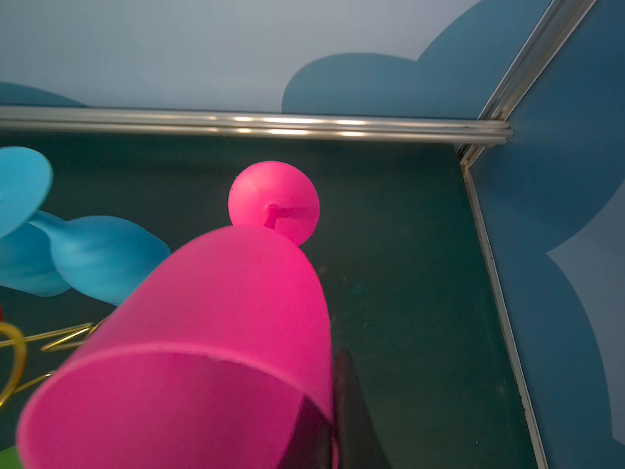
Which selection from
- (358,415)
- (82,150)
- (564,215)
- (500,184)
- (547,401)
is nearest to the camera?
(358,415)

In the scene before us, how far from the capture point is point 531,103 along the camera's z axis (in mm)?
415

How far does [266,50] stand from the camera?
16.74 inches

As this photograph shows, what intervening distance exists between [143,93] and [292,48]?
31.0 centimetres

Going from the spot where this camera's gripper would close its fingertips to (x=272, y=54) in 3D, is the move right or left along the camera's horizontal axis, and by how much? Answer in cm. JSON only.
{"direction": "left", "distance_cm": 7.1}

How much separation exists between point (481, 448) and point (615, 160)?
0.390m

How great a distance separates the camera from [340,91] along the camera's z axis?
1.599 feet

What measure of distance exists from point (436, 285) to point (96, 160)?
28.39 inches

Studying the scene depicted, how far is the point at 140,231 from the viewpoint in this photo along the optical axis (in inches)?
11.64

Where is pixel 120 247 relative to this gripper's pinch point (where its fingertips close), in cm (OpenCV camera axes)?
(-18.8, -3.3, 17.0)

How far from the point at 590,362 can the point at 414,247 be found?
0.865ft

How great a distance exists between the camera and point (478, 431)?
38.1 centimetres

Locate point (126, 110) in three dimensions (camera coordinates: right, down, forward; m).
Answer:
(-0.361, -0.229, 0.522)

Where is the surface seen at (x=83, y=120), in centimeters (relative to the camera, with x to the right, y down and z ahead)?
(-44.4, -20.9, 52.7)

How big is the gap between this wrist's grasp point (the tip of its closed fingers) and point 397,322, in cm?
37.7

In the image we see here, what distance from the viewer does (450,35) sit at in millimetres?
384

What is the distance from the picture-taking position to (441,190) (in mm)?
523

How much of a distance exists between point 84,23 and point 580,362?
856 mm

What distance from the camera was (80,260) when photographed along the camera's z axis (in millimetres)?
246

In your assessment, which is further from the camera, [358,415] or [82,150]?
[82,150]

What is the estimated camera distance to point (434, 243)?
1.588 feet

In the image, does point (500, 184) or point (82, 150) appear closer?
point (500, 184)

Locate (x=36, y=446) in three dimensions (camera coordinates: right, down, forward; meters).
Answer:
(-0.066, 0.047, 0.071)

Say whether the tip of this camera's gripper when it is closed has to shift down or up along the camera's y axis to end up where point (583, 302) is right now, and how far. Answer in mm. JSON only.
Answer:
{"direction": "down", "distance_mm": 43}

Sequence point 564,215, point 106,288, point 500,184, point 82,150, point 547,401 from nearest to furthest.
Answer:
1. point 106,288
2. point 564,215
3. point 547,401
4. point 500,184
5. point 82,150

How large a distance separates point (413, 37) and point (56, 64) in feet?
2.011

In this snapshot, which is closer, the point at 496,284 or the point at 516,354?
the point at 516,354
